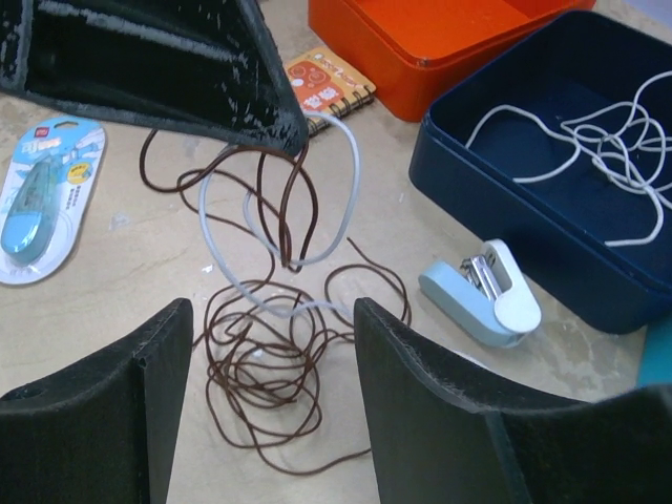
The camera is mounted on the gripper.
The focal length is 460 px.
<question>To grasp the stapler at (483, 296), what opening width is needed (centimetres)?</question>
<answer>5 cm</answer>
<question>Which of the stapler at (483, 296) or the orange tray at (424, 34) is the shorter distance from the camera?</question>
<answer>the stapler</answer>
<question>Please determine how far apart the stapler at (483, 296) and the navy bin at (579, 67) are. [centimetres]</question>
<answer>24 cm</answer>
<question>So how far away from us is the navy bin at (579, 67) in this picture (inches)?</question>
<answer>15 in</answer>
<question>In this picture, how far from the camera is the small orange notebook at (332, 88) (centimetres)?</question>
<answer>39 cm</answer>
